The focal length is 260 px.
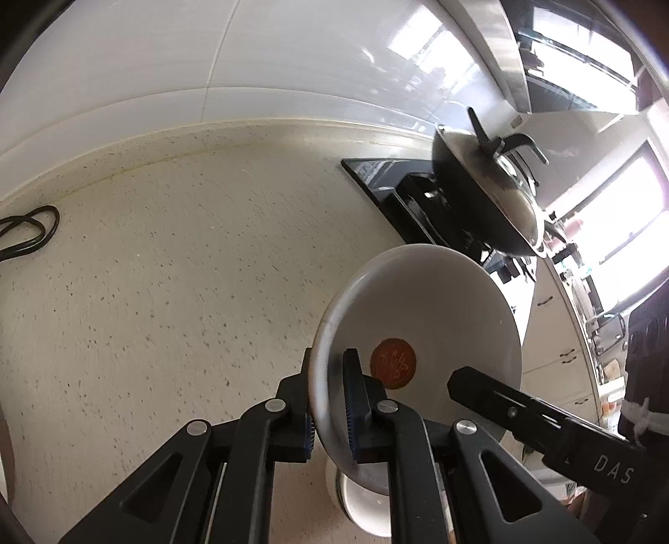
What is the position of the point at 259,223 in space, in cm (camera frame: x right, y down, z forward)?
(-7.8, -7.1, 27.2)

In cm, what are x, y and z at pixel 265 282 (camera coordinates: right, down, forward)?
(-6.3, -0.5, 24.5)

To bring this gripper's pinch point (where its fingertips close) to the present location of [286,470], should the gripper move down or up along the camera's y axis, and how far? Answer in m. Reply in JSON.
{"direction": "down", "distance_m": 0.117}

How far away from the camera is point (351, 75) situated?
12.45 inches

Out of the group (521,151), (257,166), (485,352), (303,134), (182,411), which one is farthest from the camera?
(521,151)

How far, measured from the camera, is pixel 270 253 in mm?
262

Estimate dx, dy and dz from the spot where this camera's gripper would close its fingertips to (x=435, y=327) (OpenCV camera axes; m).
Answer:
(0.062, -0.012, 0.009)

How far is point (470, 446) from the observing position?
5.5 centimetres

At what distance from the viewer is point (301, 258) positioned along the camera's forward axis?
277 millimetres

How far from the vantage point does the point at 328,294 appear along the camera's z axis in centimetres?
27.3

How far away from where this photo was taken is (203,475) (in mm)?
50

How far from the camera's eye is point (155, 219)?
215 millimetres

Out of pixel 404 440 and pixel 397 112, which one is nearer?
pixel 404 440

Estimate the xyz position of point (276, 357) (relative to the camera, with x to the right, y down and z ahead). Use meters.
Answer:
(-0.047, 0.062, 0.218)

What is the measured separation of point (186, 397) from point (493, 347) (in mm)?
218

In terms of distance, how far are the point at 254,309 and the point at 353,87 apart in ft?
1.30

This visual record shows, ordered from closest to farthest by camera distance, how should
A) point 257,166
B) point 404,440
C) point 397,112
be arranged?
point 404,440, point 257,166, point 397,112

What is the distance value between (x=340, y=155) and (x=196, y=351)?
1.268ft

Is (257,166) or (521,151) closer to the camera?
(257,166)

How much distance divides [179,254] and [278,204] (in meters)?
0.13

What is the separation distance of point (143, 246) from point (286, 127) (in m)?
0.28

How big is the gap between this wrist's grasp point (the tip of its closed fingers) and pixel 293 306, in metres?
0.12

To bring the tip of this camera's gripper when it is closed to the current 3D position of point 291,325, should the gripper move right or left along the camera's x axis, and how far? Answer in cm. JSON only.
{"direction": "left", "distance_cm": 3.6}

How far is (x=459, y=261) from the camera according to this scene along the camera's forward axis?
0.12 m

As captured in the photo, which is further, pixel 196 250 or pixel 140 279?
pixel 196 250

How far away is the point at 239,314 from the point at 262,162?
0.722 feet

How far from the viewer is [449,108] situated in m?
0.56
